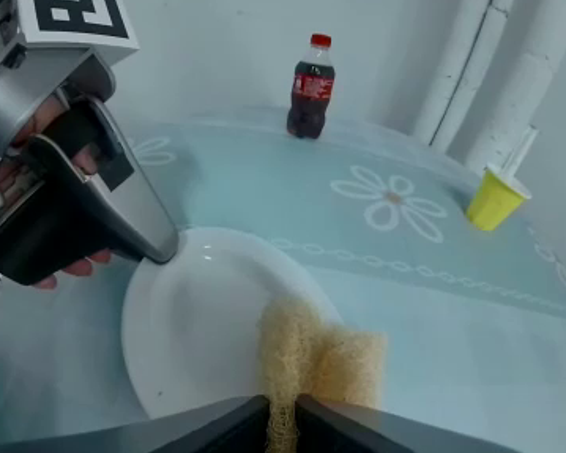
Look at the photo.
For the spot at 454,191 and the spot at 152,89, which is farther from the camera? The spot at 152,89.
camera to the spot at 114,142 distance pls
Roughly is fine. 11cm.
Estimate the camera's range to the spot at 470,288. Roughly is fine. 20cm.
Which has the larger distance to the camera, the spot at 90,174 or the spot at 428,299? The spot at 428,299.
